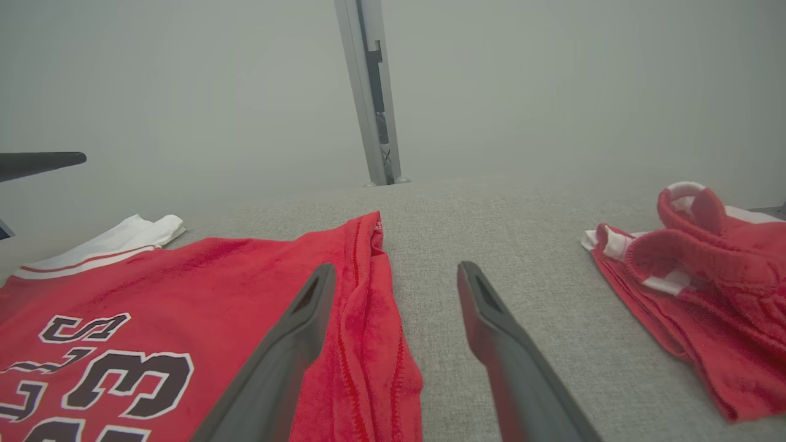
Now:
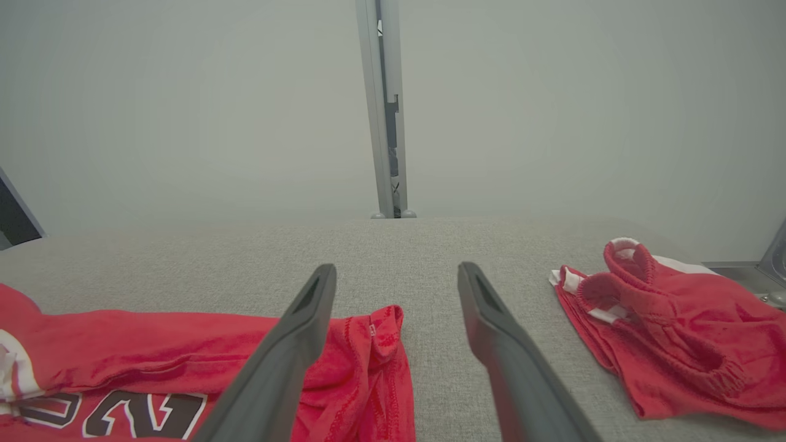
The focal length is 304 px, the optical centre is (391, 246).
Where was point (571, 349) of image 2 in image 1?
[624, 332]
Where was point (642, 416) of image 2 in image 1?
[733, 419]
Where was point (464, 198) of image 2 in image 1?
[463, 158]
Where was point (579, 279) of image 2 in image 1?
[626, 239]
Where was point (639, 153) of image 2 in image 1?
[656, 93]
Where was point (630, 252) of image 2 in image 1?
[688, 200]
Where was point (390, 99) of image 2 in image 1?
[371, 47]
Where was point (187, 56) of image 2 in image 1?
[132, 16]
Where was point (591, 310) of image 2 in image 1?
[645, 280]
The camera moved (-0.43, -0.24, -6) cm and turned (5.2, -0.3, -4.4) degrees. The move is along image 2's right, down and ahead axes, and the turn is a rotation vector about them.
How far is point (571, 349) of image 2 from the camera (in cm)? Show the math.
In image 1: (624, 332)
Lens distortion: small
Corrected for the turn = (624, 332) rotated by (-5.2, 0.3, 4.4) degrees = (626, 382)
Disparity in x = 626 - 571 = 55 px
Pixels from centre = 626 - 391 = 235 px
Depth = (focal length * move right - pixels from centre * move ahead) / disparity = (304 * (-0.43) - 235 * (-6)) / 55 = (-130.72 - (-1410)) / 55 = 1279.28 / 55 = 23.3 cm
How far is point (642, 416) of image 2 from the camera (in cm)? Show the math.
In image 1: (733, 419)
Lens distortion: too large to triangulate
Depth: about 17.9 cm
